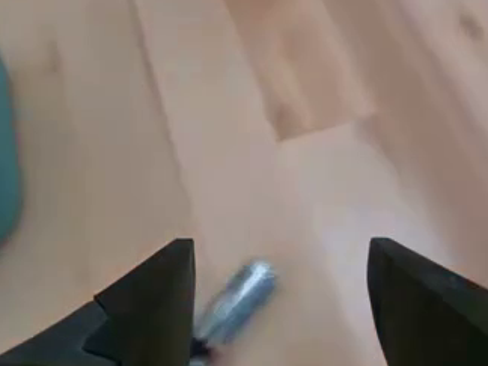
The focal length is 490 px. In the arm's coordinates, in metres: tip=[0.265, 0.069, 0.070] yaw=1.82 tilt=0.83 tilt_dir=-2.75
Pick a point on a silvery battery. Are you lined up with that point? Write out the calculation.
Silvery battery: pixel (234, 303)
Spot straight below the gripper: (295, 319)
Gap right in the image ~ -0.021 m
Gap up in the image ~ 0.005 m
Image right, in the arm's axes = (cos(yaw), sin(yaw)) = (cos(1.82), sin(1.82)) = (-0.247, 0.969)
Image up, in the arm's axes = (-sin(yaw), cos(yaw)) = (-0.969, -0.247)
Move = gap right * image right + gap up * image up = -0.021 * (-0.247, 0.969) + 0.005 * (-0.969, -0.247) = (0.000, -0.022) m
Goal = tip + move = (0.265, 0.069) + (0.000, -0.022) = (0.265, 0.047) m
Length of the move = sqrt(0.000**2 + (-0.022)**2) = 0.022 m
Lined up (within 0.02 m)? 0.022 >= 0.02, so no
